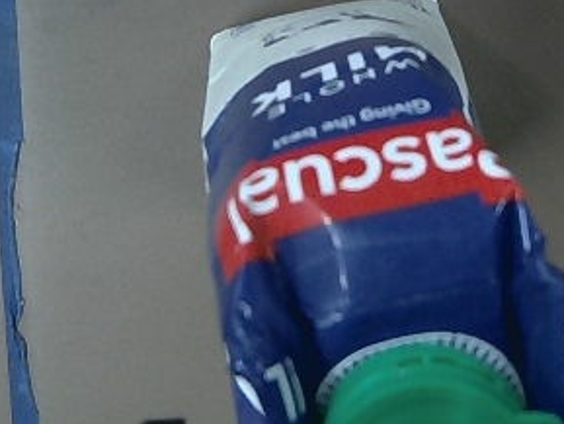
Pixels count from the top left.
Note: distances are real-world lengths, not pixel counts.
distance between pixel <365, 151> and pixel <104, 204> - 19.3 centimetres
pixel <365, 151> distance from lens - 14.0 centimetres
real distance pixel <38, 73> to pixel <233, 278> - 18.7 centimetres
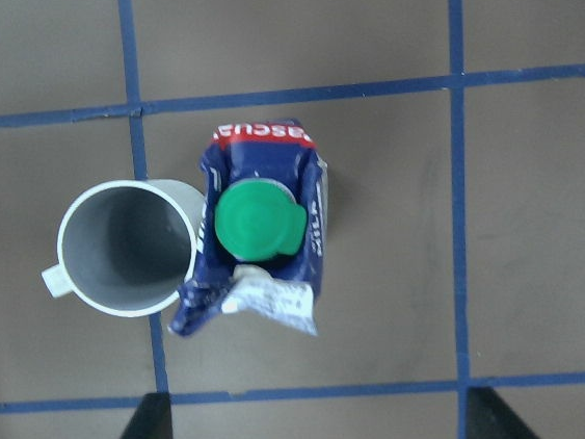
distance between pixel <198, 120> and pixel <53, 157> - 11.9 centimetres
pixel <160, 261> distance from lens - 37.9 centimetres
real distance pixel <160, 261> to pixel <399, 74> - 23.1 centimetres
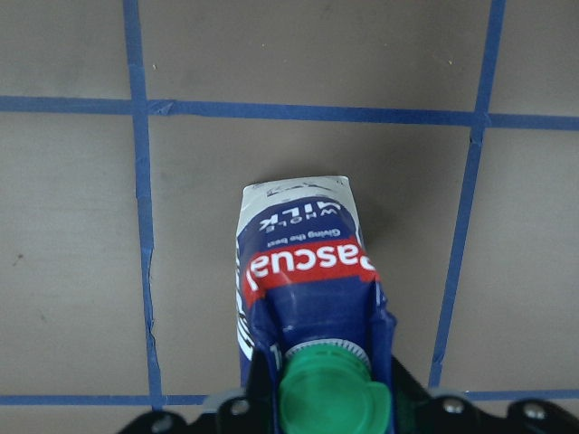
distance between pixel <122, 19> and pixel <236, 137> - 10.2 centimetres
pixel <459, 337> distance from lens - 35.2 centimetres
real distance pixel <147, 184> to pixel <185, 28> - 10.8 centimetres
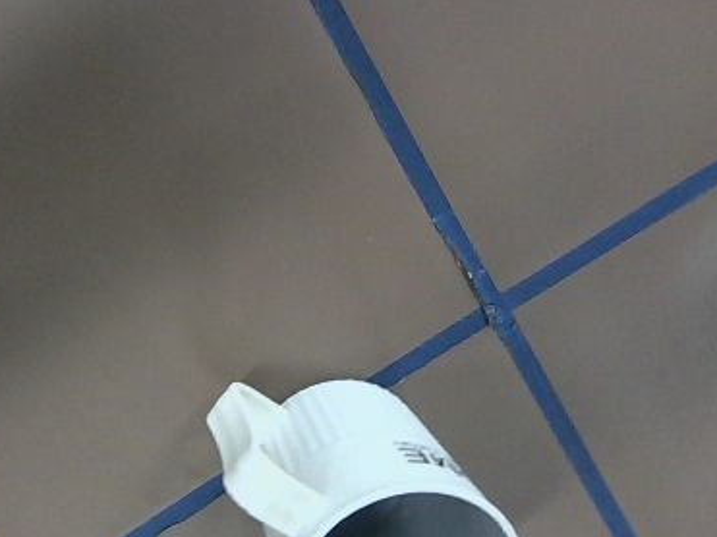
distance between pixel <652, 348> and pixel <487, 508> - 16.6 centimetres
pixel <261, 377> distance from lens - 39.3 centimetres
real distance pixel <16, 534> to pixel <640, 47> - 34.3 centimetres
